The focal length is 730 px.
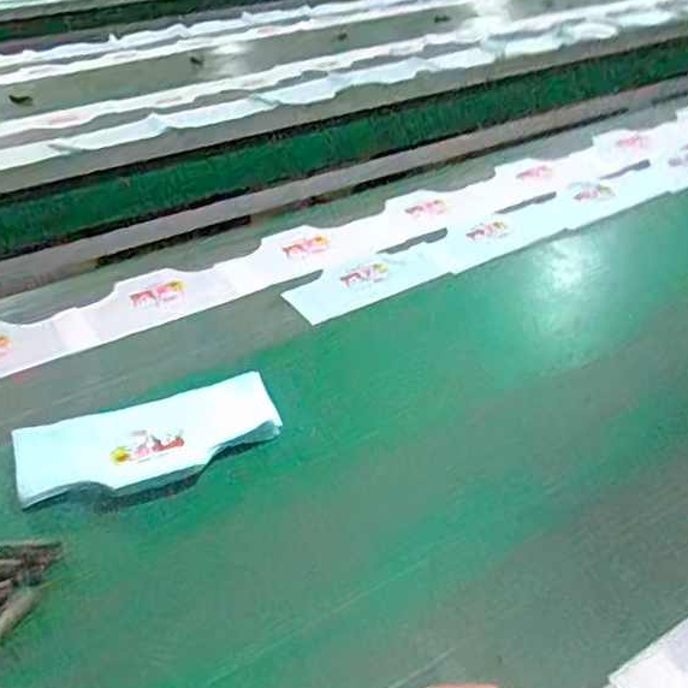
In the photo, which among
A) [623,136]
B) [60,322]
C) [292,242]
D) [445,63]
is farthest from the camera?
[445,63]

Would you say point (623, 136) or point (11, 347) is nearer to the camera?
point (11, 347)

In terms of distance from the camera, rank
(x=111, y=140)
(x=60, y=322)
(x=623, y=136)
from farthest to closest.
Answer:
1. (x=111, y=140)
2. (x=623, y=136)
3. (x=60, y=322)

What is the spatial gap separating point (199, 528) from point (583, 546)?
15.51 inches

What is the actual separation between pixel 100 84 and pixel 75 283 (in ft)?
4.008

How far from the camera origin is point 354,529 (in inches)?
29.45

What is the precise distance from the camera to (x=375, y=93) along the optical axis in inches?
87.19

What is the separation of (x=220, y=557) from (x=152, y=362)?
0.433m

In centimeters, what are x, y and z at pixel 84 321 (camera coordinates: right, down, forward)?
(-39.6, -3.4, 111.2)

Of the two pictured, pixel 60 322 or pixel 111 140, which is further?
pixel 111 140

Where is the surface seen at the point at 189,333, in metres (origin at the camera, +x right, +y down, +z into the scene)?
(-0.237, -0.016, 1.113)

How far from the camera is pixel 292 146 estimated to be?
1656mm

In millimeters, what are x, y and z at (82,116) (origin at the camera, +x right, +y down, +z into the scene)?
(-712, -620, 1984)

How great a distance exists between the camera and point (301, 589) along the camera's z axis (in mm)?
726

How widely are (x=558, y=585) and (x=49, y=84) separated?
2211 mm

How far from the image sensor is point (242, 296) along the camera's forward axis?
1.135 m

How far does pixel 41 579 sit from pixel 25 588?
16 millimetres

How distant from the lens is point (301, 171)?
1.645 m

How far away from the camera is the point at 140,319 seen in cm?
110.8

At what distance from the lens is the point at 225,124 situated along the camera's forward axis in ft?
6.377

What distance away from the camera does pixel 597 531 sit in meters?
0.725

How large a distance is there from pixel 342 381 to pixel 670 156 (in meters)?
1.042

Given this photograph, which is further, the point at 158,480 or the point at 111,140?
the point at 111,140
